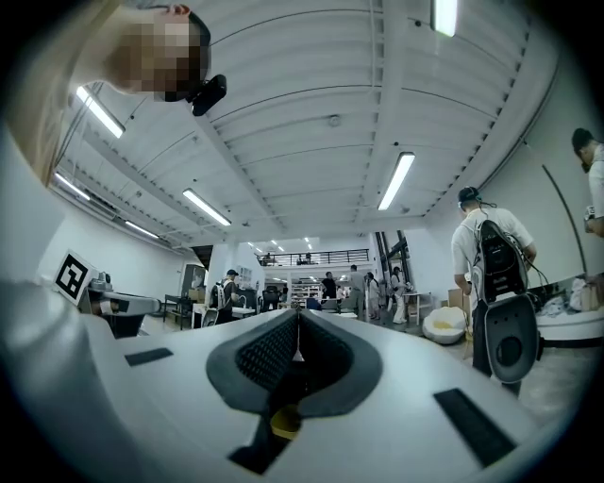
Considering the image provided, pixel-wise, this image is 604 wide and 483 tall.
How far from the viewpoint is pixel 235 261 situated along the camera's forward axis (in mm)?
3799

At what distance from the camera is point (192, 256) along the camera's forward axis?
4594 mm

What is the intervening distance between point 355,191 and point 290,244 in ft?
9.151

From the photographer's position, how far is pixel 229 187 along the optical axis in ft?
7.418

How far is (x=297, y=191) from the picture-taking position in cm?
246.3

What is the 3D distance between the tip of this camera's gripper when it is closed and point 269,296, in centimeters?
395.8

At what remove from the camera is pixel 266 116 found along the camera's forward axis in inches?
48.96

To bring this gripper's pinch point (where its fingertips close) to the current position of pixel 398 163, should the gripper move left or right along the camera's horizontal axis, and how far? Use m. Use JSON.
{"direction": "right", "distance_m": 1.163}

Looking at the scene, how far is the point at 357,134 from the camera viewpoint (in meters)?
1.429

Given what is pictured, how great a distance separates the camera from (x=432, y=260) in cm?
278.5

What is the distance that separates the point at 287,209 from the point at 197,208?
2068mm

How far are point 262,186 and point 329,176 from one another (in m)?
1.124

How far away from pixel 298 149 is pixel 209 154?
4.036 ft

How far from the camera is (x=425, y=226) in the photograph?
3016mm

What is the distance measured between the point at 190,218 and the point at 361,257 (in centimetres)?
523.7

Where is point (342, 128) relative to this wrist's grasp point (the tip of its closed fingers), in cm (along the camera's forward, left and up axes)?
(127.6, -47.5, 133.5)

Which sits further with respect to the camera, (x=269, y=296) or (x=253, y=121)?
(x=269, y=296)

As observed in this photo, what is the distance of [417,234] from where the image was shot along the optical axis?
11.118 ft

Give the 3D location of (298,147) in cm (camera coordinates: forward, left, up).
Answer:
(164.4, 3.8, 117.2)

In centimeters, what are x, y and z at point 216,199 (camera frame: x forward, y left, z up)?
(256.3, 170.1, 79.6)

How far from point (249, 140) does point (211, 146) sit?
1.515 feet

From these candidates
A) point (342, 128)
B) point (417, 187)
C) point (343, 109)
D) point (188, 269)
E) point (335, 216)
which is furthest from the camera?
point (188, 269)

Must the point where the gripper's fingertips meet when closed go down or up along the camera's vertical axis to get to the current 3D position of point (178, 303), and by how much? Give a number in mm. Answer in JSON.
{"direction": "down", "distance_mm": 1827}

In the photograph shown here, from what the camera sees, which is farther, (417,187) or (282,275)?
(282,275)

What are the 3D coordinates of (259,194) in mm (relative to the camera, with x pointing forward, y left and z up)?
(2434, 760, 795)

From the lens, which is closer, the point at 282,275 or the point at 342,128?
the point at 342,128

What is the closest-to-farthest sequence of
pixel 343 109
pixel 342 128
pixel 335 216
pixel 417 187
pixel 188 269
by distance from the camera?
pixel 343 109, pixel 342 128, pixel 417 187, pixel 335 216, pixel 188 269
